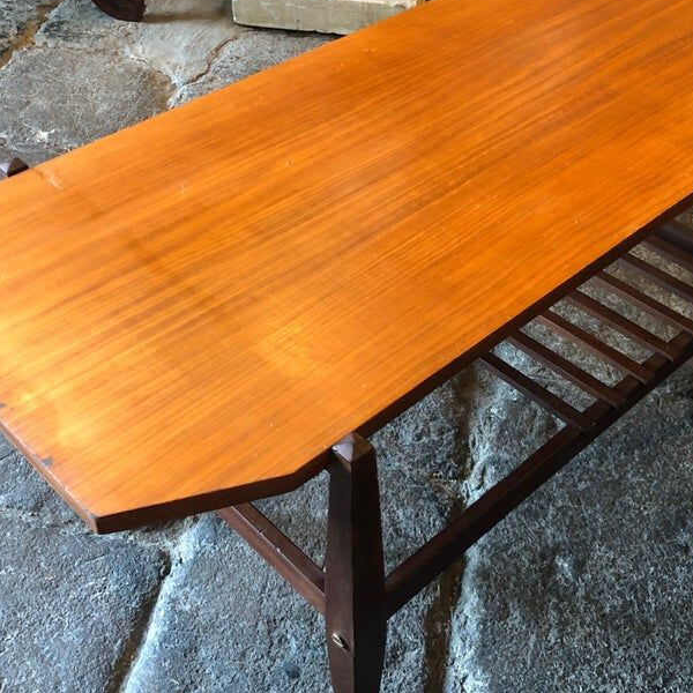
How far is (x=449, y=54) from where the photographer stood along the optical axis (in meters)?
2.03

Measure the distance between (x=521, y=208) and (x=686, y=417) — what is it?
109 cm

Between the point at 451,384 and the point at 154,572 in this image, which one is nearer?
the point at 154,572

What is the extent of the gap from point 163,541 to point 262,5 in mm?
2492

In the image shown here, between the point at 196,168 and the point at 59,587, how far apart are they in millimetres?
982

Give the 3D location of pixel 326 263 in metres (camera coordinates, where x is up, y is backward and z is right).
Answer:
(0.13, -1.55, -0.03)

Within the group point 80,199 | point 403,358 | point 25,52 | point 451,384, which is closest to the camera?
point 403,358

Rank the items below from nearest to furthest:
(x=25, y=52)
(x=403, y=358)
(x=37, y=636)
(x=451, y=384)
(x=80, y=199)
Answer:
(x=403, y=358) < (x=80, y=199) < (x=37, y=636) < (x=451, y=384) < (x=25, y=52)

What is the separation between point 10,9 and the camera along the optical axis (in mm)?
4112

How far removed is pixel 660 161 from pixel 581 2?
649 millimetres

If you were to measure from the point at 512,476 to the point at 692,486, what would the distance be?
0.72 meters

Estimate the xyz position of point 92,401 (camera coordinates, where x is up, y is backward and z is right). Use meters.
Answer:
(-0.07, -1.33, -0.34)

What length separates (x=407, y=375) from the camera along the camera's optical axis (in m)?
1.36

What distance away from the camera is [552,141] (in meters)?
1.79

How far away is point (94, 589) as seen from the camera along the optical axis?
6.92ft

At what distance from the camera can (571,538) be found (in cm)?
219

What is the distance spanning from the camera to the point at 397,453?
2375 millimetres

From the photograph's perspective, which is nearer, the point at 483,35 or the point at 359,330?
the point at 359,330

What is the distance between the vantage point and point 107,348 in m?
1.41

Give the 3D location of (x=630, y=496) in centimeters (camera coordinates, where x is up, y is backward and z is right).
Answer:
(-35, -228, 67)

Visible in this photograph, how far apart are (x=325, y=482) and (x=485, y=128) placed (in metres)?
0.93

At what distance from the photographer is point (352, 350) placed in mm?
1405

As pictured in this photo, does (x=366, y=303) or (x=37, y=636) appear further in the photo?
(x=37, y=636)
